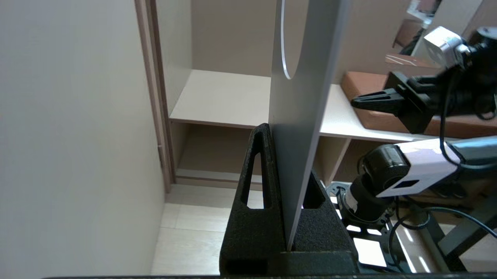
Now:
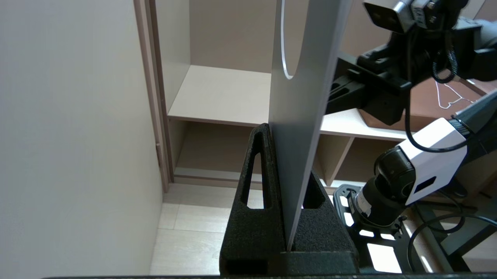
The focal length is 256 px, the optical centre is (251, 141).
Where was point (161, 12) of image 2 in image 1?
[163, 20]
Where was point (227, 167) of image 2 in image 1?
[228, 169]
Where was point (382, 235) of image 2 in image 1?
[368, 230]
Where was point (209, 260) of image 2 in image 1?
[209, 259]
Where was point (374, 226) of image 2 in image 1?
[360, 222]
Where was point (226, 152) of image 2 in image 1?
[227, 154]
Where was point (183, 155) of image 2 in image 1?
[185, 157]
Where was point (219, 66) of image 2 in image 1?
[220, 70]
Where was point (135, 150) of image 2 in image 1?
[138, 151]
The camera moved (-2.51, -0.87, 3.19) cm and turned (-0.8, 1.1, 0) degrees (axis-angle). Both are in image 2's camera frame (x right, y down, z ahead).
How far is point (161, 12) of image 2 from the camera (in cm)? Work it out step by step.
Match in image 1: (163, 20)
Lens distortion: small
Corrected for the turn = (163, 20) rotated by (0.8, -1.1, 0) degrees = (157, 15)
Disparity in x = 157 - 161 = -4 px, too small to triangulate
Estimated depth ≈ 78.9 cm
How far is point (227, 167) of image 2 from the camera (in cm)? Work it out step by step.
Match in image 1: (228, 169)
Lens distortion: small
Corrected for the turn = (228, 169) rotated by (0.8, -1.1, 0) degrees = (223, 165)
Disparity in x = 223 - 227 = -4 px, too small to triangulate
Estimated depth ≈ 127.9 cm
